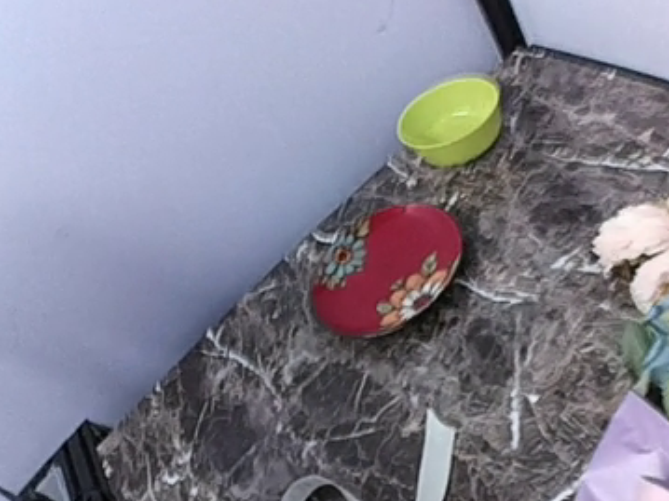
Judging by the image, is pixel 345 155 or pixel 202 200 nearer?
pixel 202 200

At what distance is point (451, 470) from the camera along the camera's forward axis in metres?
0.44

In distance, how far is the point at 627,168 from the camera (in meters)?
0.54

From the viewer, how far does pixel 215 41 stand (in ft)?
2.09

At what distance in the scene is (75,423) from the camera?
72.2cm

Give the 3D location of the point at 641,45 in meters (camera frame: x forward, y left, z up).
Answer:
(0.609, -0.322, 0.229)

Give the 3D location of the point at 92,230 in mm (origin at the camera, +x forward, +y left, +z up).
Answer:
(649, 257, 26)

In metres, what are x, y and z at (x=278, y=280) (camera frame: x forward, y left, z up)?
(0.693, 0.061, -0.032)

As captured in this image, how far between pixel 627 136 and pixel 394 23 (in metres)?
0.31

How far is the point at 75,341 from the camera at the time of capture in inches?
26.97

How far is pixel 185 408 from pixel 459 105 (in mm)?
437

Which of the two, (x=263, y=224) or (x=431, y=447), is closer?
(x=431, y=447)

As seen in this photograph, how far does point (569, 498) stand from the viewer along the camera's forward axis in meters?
0.38

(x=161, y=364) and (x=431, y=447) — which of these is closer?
(x=431, y=447)

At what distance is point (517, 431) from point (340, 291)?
240mm

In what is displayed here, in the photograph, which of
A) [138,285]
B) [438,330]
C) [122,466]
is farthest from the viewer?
[138,285]

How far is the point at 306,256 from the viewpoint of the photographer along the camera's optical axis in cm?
69.6

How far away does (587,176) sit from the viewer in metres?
0.56

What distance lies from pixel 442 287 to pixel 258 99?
11.92 inches

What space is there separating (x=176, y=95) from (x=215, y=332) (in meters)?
0.26

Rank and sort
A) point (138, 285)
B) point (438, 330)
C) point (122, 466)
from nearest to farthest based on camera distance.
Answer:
1. point (438, 330)
2. point (122, 466)
3. point (138, 285)

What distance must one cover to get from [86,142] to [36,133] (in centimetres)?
5.4

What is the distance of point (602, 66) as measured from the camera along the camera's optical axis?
663 millimetres
